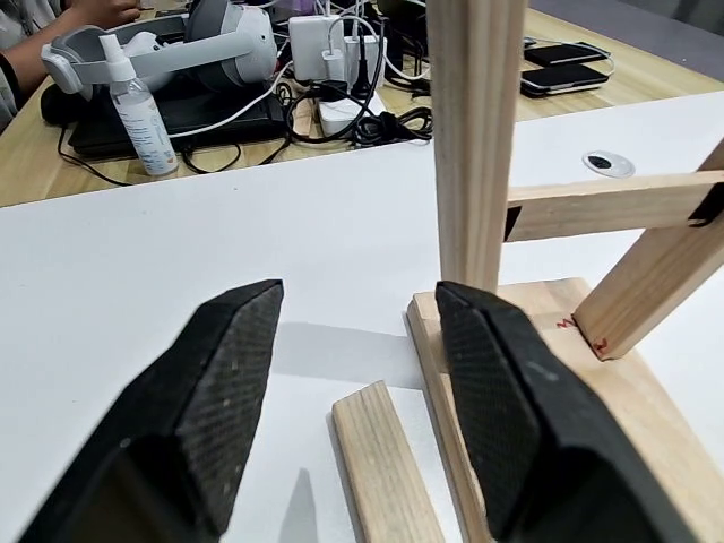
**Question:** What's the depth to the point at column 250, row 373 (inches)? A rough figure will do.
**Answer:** I'd say 3 in.

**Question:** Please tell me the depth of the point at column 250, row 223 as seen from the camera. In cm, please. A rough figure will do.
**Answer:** Depth: 35 cm.

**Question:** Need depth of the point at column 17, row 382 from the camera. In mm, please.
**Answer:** Approximately 233 mm.

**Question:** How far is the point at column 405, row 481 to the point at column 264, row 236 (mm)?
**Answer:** Best guess: 242 mm.

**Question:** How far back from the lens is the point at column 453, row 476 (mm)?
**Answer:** About 198 mm.

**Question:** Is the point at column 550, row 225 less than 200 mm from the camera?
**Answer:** Yep

